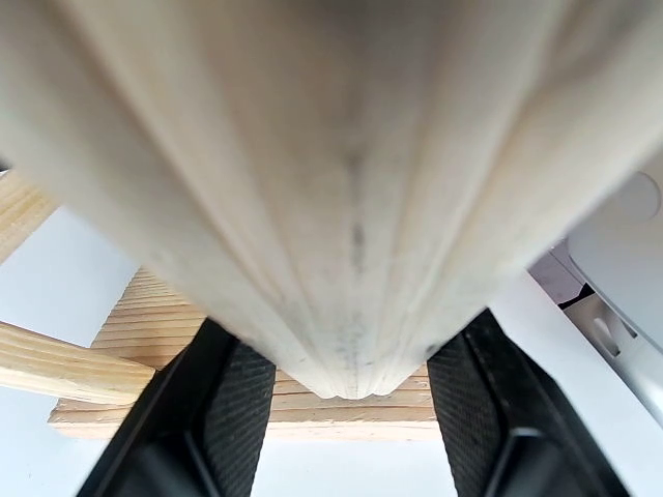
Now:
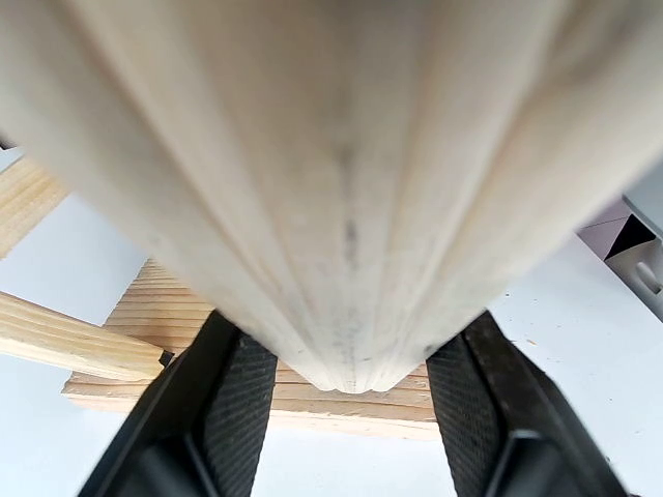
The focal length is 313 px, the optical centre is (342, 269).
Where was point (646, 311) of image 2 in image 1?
[602, 379]
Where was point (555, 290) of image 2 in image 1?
hidden
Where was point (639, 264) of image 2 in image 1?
[596, 320]
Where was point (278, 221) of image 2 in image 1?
moved
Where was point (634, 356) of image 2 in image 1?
hidden
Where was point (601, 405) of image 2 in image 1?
out of view
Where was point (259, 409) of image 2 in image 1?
on the gripper
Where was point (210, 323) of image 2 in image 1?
on the gripper
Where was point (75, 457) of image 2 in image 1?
out of view
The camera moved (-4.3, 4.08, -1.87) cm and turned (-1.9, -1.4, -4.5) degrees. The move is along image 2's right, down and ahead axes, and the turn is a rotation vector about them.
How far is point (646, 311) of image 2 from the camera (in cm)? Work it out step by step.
Match in image 1: (602, 379)
Lens distortion: small
Corrected for the turn = (602, 379) rotated by (1.9, 1.4, 4.5) degrees = (603, 390)
Parallax in y = 390 − 311 = 79 px
Pixels from centre = 390 − 269 = 121 px
Depth = (focal length × move down − pixels from centre × move ahead) ÷ parallax = (313 × 4.08 − 121 × (-1.87)) ÷ 79 = (1277.04 − (-226.27)) ÷ 79 = 1503.31 ÷ 79 = 19.0 cm
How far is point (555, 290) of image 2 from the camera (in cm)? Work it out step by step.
Match in image 1: hidden, so can't triangulate
Depth by eye ≈ 20.6 cm
